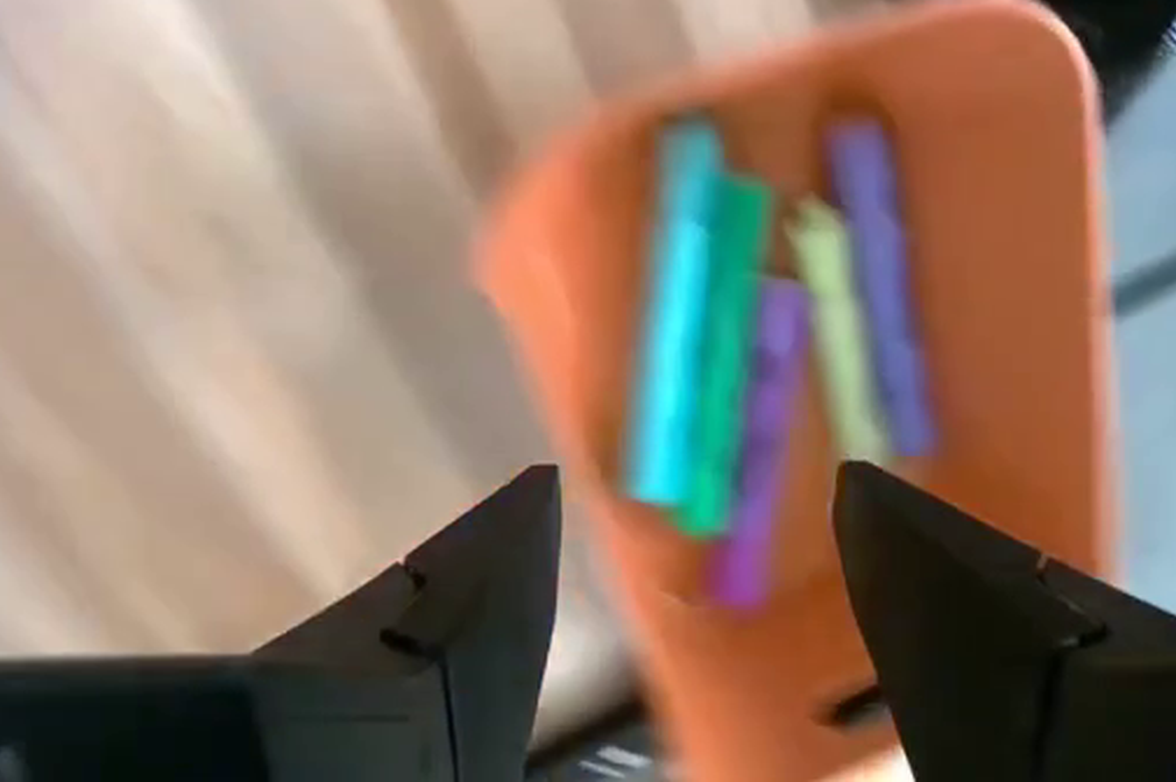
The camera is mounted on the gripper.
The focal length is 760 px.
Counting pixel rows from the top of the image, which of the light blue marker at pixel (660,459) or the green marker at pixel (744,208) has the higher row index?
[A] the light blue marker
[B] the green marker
A
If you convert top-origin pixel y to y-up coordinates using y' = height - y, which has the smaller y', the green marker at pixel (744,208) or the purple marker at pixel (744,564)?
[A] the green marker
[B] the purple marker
B
